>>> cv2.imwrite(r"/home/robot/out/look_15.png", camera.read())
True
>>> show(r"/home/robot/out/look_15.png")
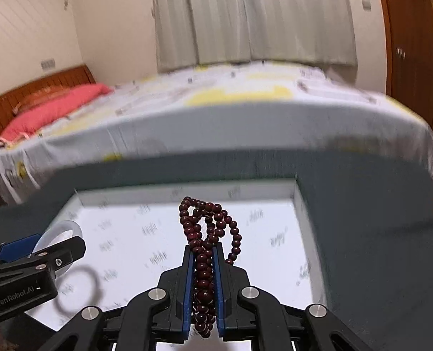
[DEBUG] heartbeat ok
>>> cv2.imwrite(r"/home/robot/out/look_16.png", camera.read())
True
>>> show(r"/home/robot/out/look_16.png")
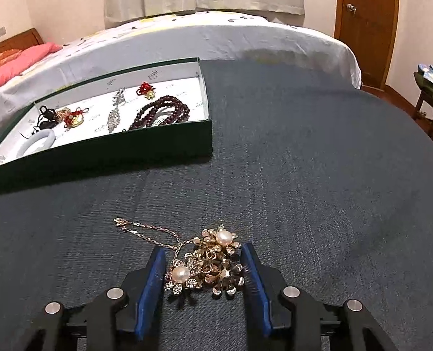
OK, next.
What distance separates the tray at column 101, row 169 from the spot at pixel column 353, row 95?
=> roughly 37.8 centimeters
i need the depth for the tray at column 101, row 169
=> Maybe 18.3 centimeters.
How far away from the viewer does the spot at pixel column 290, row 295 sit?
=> It's roughly 7.1 centimeters from the lens.
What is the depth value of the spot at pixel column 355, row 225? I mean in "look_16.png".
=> It's 13.3 centimeters away.
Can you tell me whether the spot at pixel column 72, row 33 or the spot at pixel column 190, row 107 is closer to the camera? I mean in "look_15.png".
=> The spot at pixel column 190, row 107 is the nearer one.
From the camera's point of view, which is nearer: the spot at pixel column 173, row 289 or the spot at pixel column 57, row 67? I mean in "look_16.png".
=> The spot at pixel column 173, row 289 is closer.
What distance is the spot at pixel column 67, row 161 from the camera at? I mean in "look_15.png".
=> 56.8 centimeters.
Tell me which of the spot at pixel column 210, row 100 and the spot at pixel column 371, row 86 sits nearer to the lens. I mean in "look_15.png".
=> The closer one is the spot at pixel column 210, row 100.
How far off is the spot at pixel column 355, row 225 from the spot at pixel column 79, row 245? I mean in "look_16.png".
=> Estimated: 20.2 centimeters.
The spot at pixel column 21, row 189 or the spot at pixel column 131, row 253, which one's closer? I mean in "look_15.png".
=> That would be the spot at pixel column 131, row 253.
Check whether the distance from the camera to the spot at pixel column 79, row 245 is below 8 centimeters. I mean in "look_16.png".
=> No.
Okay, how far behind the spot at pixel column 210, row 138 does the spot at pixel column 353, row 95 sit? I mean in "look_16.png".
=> It's 12.2 centimeters deeper.
